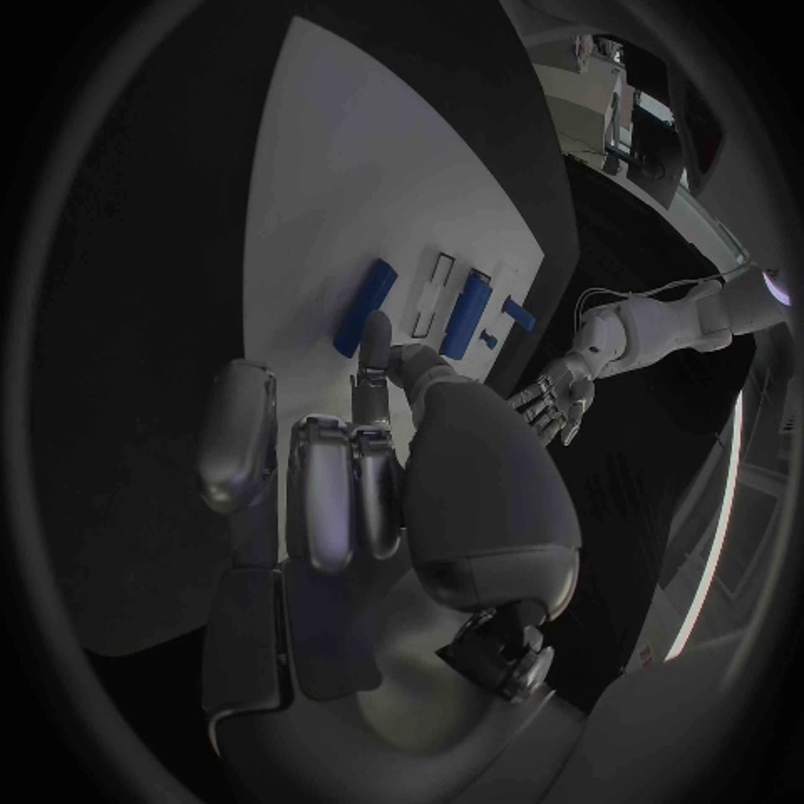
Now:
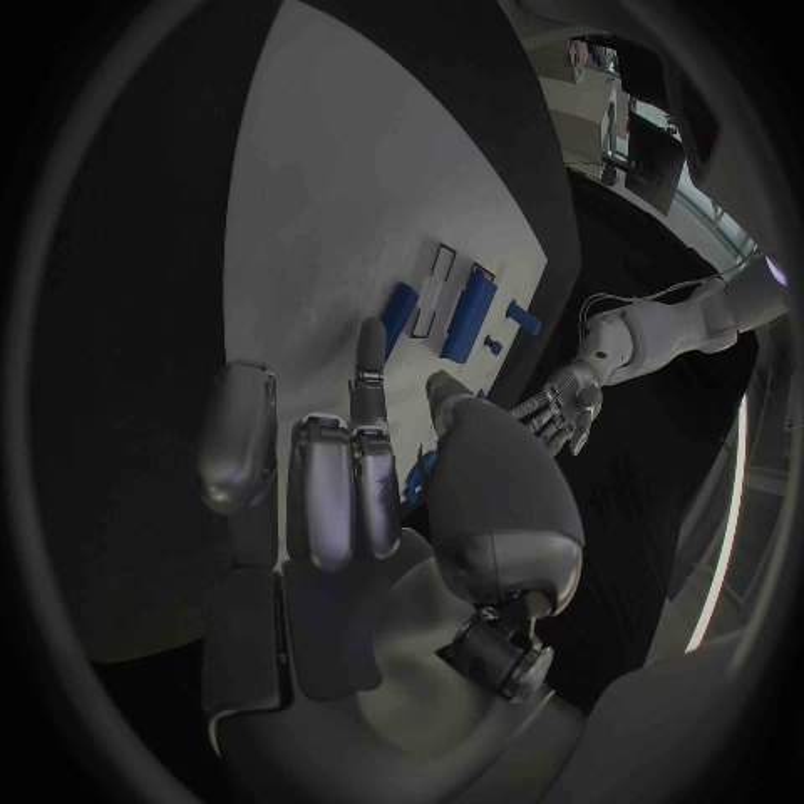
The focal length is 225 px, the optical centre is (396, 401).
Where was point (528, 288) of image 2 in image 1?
[523, 285]
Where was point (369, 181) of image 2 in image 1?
[375, 195]
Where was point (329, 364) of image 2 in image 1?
[337, 360]
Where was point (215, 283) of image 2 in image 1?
[235, 292]
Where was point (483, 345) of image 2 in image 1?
[479, 339]
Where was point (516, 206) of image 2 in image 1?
[513, 209]
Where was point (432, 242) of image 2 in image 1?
[433, 251]
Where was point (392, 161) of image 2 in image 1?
[397, 175]
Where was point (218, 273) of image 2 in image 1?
[238, 282]
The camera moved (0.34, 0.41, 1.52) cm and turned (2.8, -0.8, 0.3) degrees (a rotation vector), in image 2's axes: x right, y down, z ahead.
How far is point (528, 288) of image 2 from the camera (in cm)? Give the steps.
In image 1: (523, 285)
Lens distortion: too large to triangulate
Depth by eye ≈ 28.6 cm
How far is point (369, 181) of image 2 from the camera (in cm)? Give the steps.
In image 1: (375, 195)
Lens distortion: too large to triangulate
Depth by eye ≈ 9.4 cm
